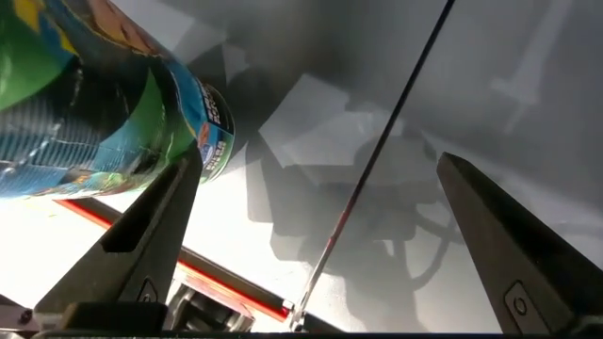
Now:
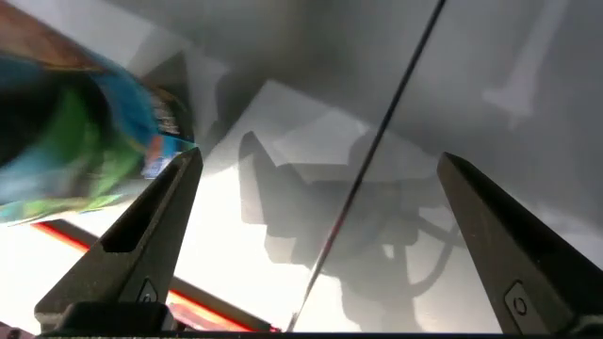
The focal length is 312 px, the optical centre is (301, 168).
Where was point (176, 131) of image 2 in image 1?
[219, 121]
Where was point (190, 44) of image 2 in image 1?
[228, 40]
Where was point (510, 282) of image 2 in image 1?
on the gripper
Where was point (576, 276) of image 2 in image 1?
on the gripper
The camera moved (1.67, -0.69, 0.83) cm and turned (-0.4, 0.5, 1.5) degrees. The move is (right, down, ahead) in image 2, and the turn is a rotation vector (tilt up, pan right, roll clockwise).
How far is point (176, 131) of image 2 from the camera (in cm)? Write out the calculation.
In image 1: (219, 121)
Lens distortion: small
Corrected for the turn = (219, 121) rotated by (0.4, -0.5, -1.5) degrees = (215, 121)
Disparity in x = 215 − 176 = 39 px
Pixels from centre = 215 − 301 = -86 px
Depth = (focal length × move right − pixels from centre × move ahead) / disparity = (312 × 1.67 − (-86) × 0.83) / 39 = (521.04 − (-71.38)) / 39 = 592.42 / 39 = 15.2 cm
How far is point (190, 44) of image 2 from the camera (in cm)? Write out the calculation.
In image 1: (228, 40)
Lens distortion: small
Corrected for the turn = (228, 40) rotated by (0.4, -0.5, -1.5) degrees = (222, 39)
Disparity in x = 222 − 190 = 32 px
Pixels from centre = 222 − 301 = -79 px
Depth = (focal length × move right − pixels from centre × move ahead) / disparity = (312 × 1.67 − (-79) × 0.83) / 32 = (521.04 − (-65.57)) / 32 = 586.61 / 32 = 18.3 cm
